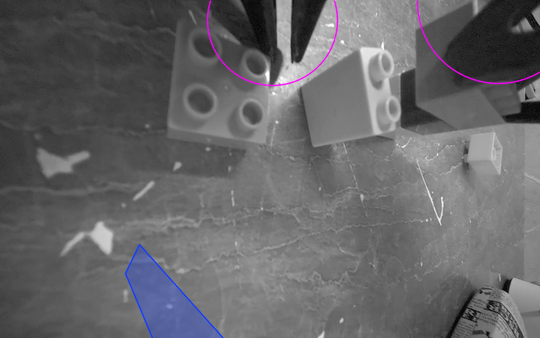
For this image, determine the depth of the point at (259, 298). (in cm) About 9.0 cm.
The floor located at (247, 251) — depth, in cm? About 8.8 cm.
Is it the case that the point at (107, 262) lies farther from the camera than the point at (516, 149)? No.
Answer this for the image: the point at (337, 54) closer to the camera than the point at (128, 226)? No.
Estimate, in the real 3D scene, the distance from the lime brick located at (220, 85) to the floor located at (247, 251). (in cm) About 6.4 cm.
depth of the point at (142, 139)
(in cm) About 7.2 cm.
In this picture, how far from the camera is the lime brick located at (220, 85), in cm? About 6.3 cm.
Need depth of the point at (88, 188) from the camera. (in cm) About 6.5 cm.
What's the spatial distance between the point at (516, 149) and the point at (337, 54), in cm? About 44.6 cm.
